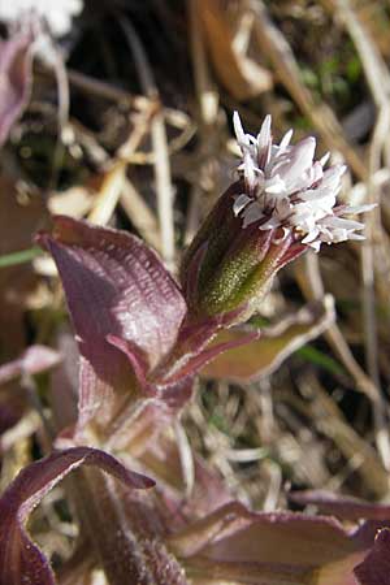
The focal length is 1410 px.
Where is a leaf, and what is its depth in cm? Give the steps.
Pixel: (112, 304)
Edge pixels: (96, 226), (128, 390)
Apparent size = sqrt((128 - 96)**2 + (390 - 226)**2) = 167 px
Physical size ~ 1.3 cm
Distance = focal length * physical size / apparent size = 1410 * 1.3 / 167 = 11.0 cm
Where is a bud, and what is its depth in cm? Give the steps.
Pixel: (263, 225)
Edge pixels: (193, 313), (315, 139)
Apparent size = sqrt((315 - 193)**2 + (313 - 139)**2) = 213 px
Physical size ~ 1.4 cm
Distance = focal length * physical size / apparent size = 1410 * 1.4 / 213 = 9.3 cm
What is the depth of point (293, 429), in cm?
14.5
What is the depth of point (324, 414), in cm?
14.6
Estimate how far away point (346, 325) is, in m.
0.148
